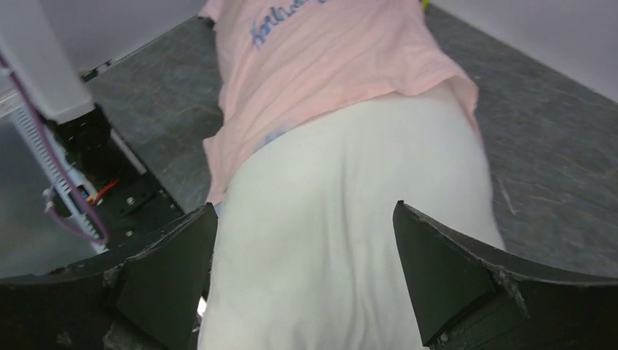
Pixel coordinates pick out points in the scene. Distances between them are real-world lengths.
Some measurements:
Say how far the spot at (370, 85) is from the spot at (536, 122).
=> My estimate is 45.2 cm.
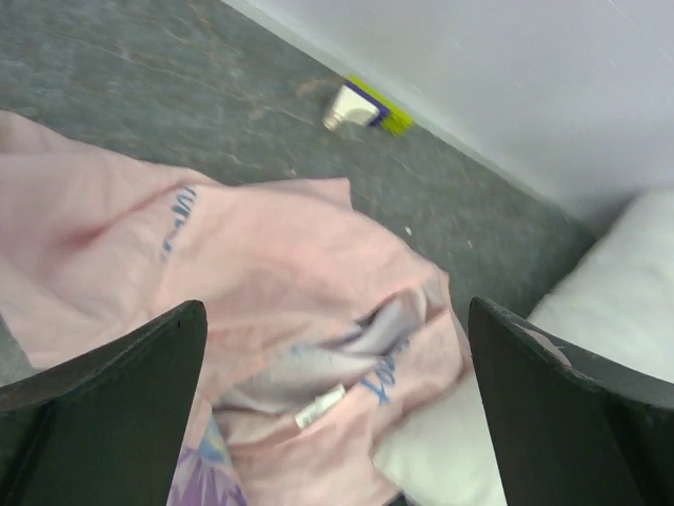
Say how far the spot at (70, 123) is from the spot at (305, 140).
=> My estimate is 23.1 cm.
